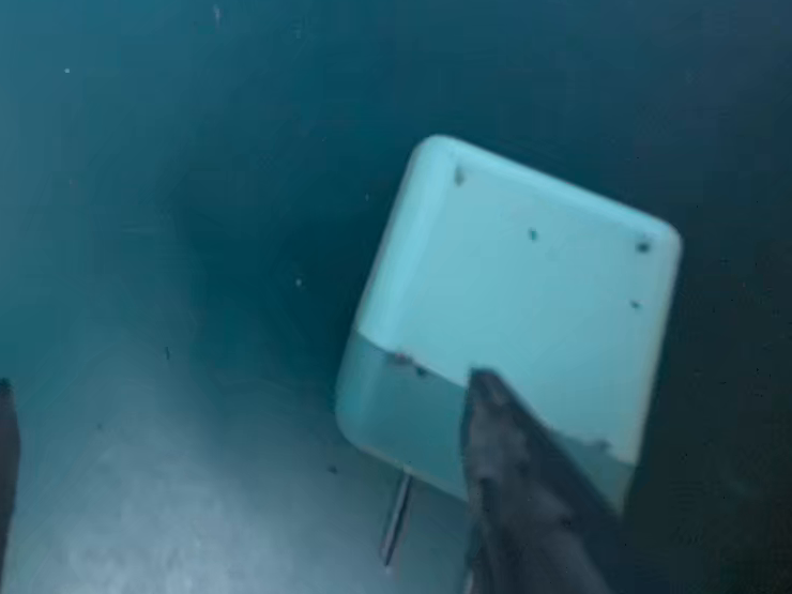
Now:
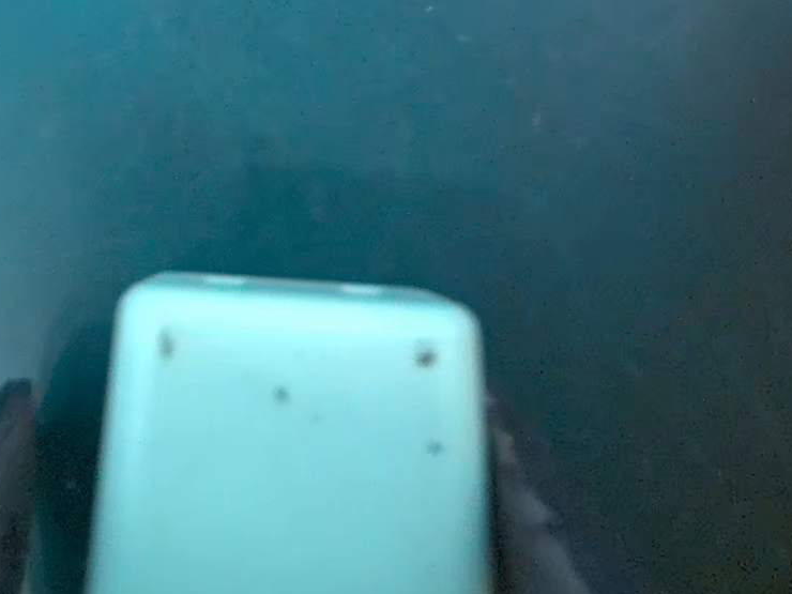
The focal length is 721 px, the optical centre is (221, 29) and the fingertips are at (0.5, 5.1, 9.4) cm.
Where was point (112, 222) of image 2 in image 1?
[340, 107]
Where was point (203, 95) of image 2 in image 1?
[418, 24]
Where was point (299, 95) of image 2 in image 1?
[493, 34]
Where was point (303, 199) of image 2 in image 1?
[488, 113]
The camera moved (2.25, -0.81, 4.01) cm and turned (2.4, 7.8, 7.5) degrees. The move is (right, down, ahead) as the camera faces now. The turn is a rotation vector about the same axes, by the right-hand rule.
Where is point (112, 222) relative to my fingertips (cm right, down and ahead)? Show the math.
Match in image 1: (340, 107)
Lens distortion: small
Corrected for the turn = (340, 107) rotated by (-2.4, -7.8, -7.5) degrees = (252, 127)
Disparity in x = 252 − 112 = 140 px
Pixels from centre = 252 − 221 = 31 px
Depth = (focal length × move right − pixels from centre × move ahead) / disparity = (721 × 2.25 − 31 × 4.01) / 140 = (1622.25 − 124.31) / 140 = 1497.94 / 140 = 10.7 cm
Right of the camera ≈ -1.6 cm
Down from the camera ≈ 2.7 cm
Offset = (right, down, depth) − fingertips = (-1.6, 2.7, 10.7) − (0.5, 5.1, 9.4) = (-2.1, -2.4, 1.3) cm
Would the fingertips close on that exact spot? no
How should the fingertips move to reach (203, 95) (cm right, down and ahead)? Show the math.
Match in image 1: (418, 24)
Lens distortion: small
Corrected for the turn = (418, 24) rotated by (-2.4, -7.8, -7.5) degrees = (316, 35)
Disparity in x = 316 − 203 = 113 px
Pixels from centre = 316 − 221 = 95 px
Depth = (focal length × move right − pixels from centre × move ahead) / disparity = (721 × 2.25 − 95 × 4.01) / 113 = (1622.25 − 380.95) / 113 = 1241.3 / 113 = 11.0 cm
Right of the camera = (x − centre x) × depth / focal length = (203 − 221) × 11.0 / 721 = -0.3 cm
Down from the camera = (y − centre y) × depth / focal length = (95 − 29) × 11.0 / 721 = 1.0 cm
Offset = (right, down, depth) − fingertips = (-0.3, 1.0, 11.0) − (0.5, 5.1, 9.4) = (-0.8, -4.1, 1.6) cm
Would the fingertips close on that exact spot? no
